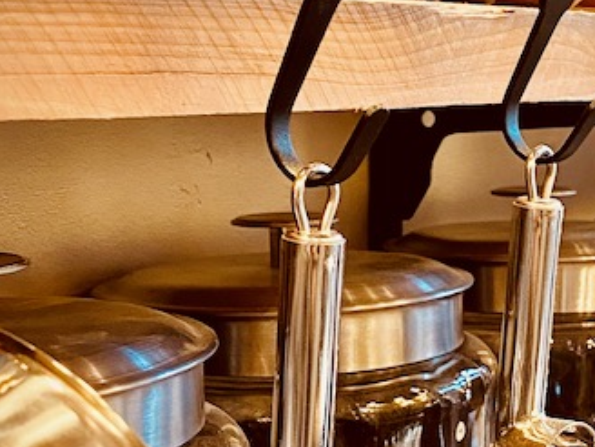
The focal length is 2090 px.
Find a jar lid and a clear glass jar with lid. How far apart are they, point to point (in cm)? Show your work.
Jar lid: at (369, 311), depth ≈ 83.5 cm
Clear glass jar with lid: at (380, 440), depth ≈ 84.2 cm
Gap in the image plane ≈ 5.2 cm
Depth gap = 84.2 - 83.5 = 0.7 cm
Distance = √(gap in the image plane² + depth gap²) = √(5.2² + 0.7²) = 5.2 cm
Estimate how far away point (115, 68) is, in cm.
67.9
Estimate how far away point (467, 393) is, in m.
0.882
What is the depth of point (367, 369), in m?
0.841
